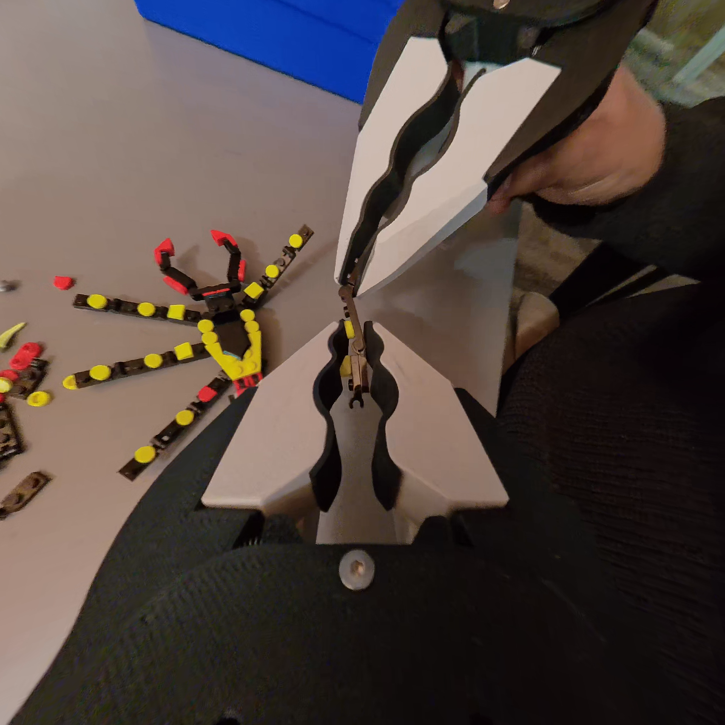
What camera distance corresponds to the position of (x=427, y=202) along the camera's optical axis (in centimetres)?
11.7

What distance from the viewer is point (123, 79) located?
24.6 centimetres

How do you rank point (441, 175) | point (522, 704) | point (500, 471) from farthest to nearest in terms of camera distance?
point (441, 175) > point (500, 471) > point (522, 704)

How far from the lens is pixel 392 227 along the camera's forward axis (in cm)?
12.2

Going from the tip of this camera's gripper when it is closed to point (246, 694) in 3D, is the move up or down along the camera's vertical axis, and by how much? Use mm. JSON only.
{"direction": "down", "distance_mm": 56}

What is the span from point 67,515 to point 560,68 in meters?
0.277

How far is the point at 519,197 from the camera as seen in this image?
252 millimetres

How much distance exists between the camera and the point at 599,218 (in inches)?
8.96

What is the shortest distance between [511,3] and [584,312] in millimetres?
227

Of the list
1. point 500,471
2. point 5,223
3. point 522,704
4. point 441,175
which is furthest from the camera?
point 5,223

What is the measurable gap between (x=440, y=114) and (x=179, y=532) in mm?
166

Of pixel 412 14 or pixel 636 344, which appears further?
pixel 636 344

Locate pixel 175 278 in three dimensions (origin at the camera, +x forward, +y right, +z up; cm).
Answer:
(18.2, -11.2, 5.1)

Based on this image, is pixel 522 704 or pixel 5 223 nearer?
pixel 522 704

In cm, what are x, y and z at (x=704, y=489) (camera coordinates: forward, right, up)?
(14.9, 16.7, -6.2)

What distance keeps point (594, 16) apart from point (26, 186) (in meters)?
0.310

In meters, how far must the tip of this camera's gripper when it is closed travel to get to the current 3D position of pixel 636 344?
0.208

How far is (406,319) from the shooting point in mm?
238

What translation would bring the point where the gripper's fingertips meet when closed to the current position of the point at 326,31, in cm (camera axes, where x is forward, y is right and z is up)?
(10.8, -3.1, 26.9)

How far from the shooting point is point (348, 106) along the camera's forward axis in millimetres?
306

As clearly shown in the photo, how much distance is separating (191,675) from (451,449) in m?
0.061

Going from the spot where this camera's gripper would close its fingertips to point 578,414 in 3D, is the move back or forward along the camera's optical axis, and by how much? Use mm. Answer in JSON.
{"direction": "forward", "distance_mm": 49}

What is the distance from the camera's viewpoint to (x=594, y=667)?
0.041 metres

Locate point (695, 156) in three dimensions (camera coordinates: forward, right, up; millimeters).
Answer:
(192, 211, 131)

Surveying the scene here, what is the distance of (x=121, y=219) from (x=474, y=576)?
27.4 cm

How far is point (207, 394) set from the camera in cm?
17.2
